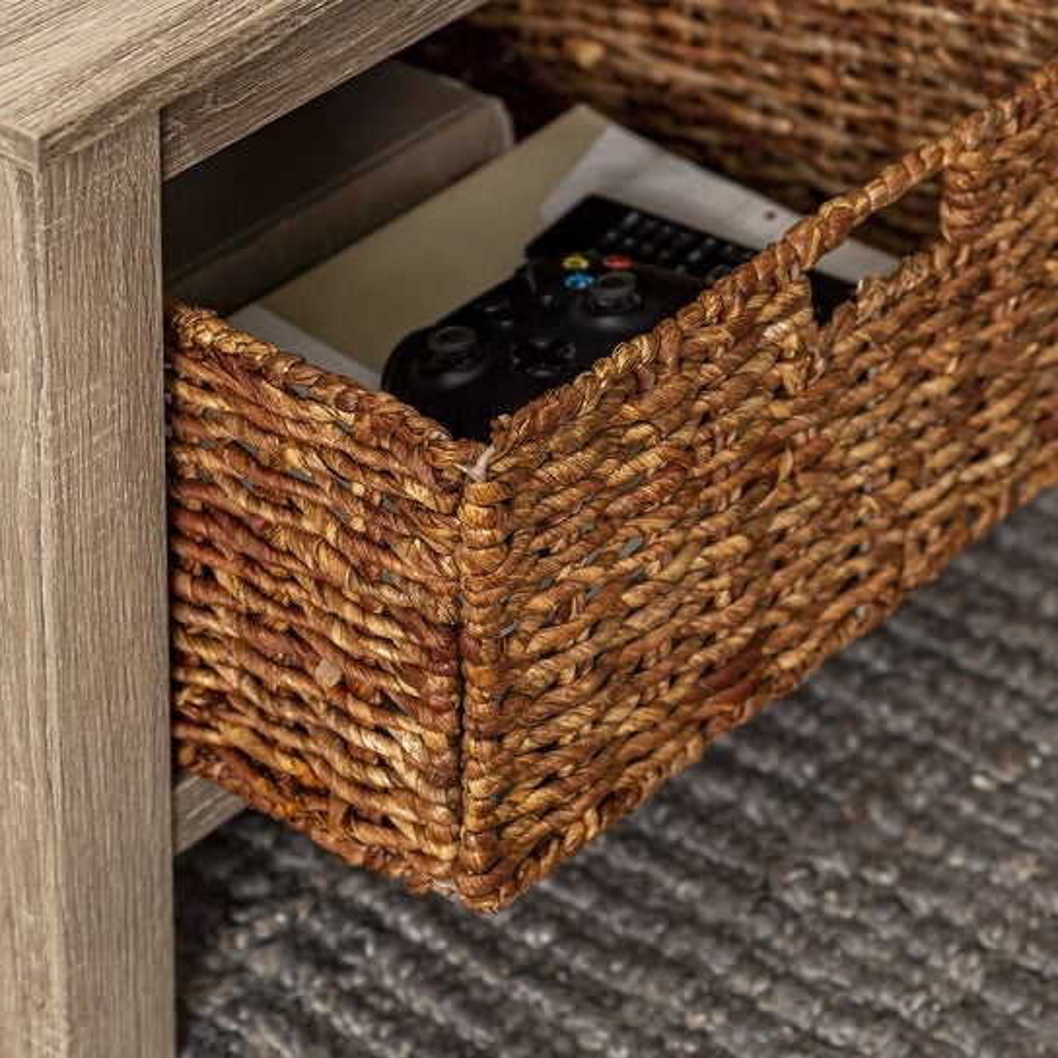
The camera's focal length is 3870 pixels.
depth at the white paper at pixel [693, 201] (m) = 1.911
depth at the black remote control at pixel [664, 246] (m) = 1.829
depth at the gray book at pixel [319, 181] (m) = 1.862
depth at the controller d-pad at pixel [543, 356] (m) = 1.675
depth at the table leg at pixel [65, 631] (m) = 1.547
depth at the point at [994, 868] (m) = 1.857
